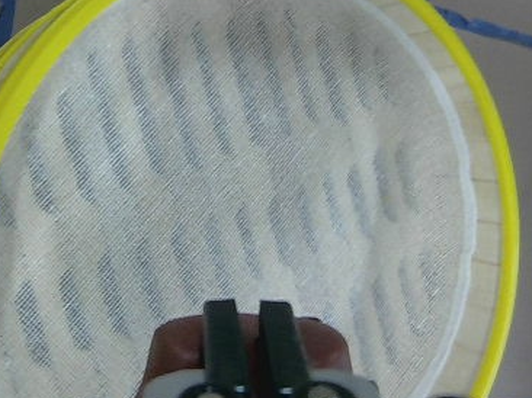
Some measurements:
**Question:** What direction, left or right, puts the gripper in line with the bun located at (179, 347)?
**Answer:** Left.

